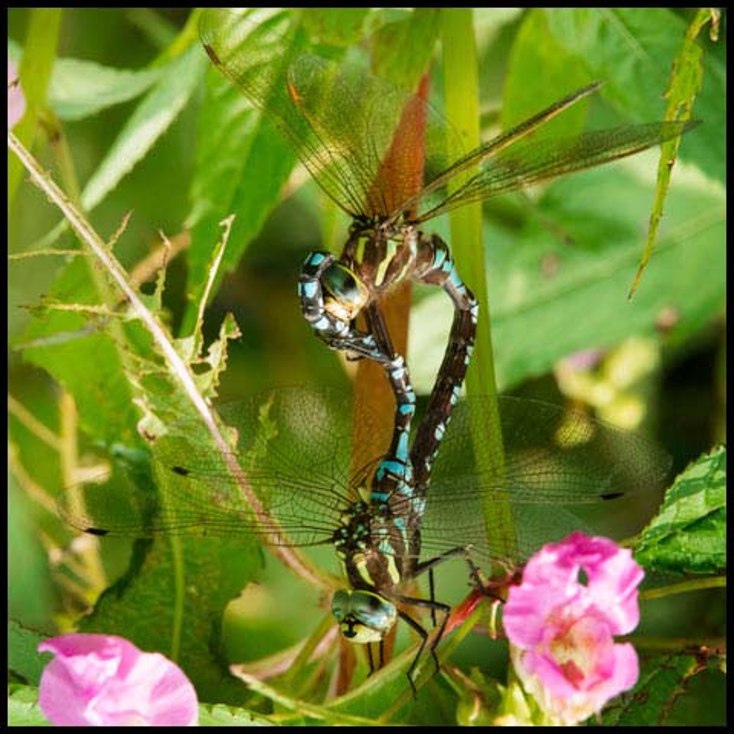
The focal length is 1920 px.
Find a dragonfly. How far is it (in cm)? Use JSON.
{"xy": [376, 494], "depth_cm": 28.9}
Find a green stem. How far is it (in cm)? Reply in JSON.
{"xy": [473, 265], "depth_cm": 29.3}
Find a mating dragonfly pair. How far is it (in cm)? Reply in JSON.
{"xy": [352, 285], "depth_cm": 27.3}
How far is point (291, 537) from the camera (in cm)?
28.6
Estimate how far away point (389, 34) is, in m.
0.30
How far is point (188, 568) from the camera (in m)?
0.29
